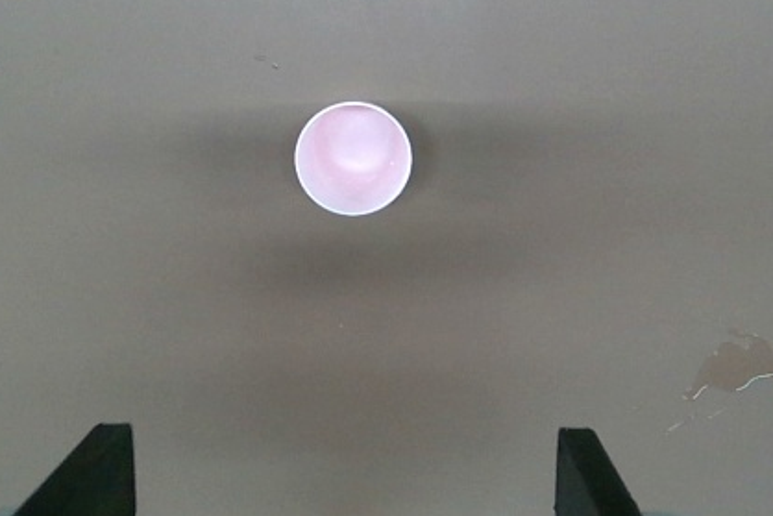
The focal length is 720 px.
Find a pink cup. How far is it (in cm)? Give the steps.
Position in the image: (354, 154)
Endpoints: (294, 159), (411, 159)
Apparent size = 411 - 294 = 117 px
Real size ~ 8.5 cm
Depth = focal length * real size / apparent size = 720 * 8.5 / 117 = 52.3 cm
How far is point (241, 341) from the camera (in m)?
0.589
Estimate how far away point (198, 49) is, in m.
0.533
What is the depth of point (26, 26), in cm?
52.7
